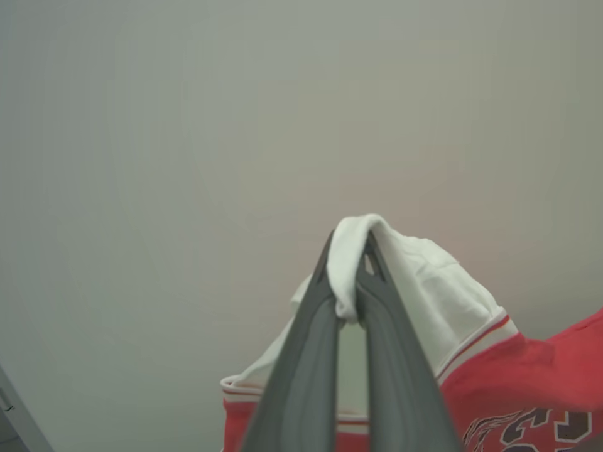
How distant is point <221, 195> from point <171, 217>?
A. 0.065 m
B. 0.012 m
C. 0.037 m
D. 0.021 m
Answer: A
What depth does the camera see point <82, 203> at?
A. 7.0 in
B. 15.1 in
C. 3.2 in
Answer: B
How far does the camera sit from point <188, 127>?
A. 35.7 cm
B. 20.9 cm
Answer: A
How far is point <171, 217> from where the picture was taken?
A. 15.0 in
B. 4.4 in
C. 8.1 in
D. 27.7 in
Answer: A
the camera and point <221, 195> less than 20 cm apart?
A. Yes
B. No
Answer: B
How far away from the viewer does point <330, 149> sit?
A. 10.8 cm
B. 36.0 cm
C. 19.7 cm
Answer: B
